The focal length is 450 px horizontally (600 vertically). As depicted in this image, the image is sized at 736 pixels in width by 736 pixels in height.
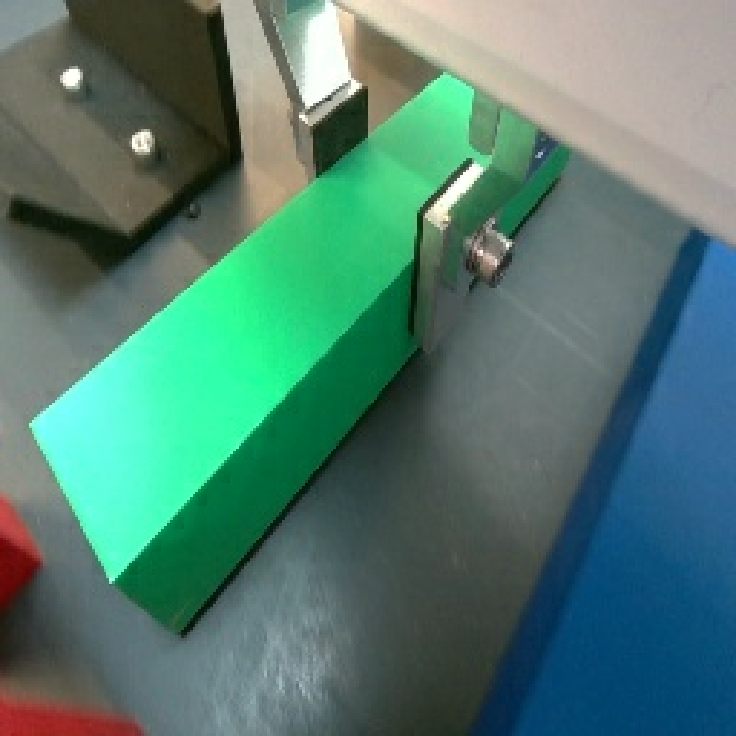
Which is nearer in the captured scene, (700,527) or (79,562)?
(700,527)

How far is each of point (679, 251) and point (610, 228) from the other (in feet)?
0.090

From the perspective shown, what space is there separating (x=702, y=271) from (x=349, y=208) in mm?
105

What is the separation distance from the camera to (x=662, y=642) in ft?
0.285

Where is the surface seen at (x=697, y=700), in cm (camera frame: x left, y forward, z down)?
(-6.3, 8.3, 4.7)

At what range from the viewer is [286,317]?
0.404 ft

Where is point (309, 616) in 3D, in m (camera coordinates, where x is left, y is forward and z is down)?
(0.014, 0.120, 0.050)

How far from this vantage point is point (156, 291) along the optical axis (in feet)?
0.535

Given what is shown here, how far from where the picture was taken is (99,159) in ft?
0.594

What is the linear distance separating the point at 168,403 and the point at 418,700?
84 millimetres

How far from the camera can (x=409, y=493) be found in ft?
0.445

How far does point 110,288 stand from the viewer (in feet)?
0.534

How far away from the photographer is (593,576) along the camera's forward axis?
0.092 meters

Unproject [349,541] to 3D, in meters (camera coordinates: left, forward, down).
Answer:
(0.003, 0.129, 0.038)

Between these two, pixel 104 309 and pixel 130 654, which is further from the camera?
pixel 104 309

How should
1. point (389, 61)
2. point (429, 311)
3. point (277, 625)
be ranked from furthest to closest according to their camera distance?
point (389, 61) → point (429, 311) → point (277, 625)

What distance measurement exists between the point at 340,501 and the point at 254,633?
0.036 m

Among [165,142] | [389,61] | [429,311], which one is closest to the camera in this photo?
[429,311]

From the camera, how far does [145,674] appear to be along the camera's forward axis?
113mm

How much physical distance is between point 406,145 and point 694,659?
0.442 ft

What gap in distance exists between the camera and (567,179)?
199 millimetres

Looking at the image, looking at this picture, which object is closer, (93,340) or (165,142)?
(93,340)

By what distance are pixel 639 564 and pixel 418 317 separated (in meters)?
0.078
